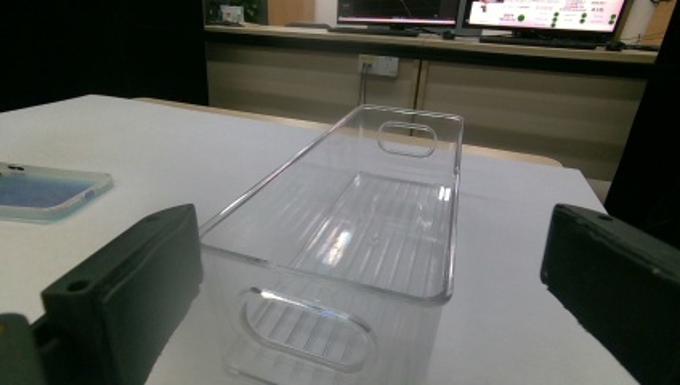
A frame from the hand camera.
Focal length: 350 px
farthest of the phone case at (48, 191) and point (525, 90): point (525, 90)
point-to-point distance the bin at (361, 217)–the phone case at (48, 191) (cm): 28.2
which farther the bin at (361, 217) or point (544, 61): point (544, 61)
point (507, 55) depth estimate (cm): 103.7
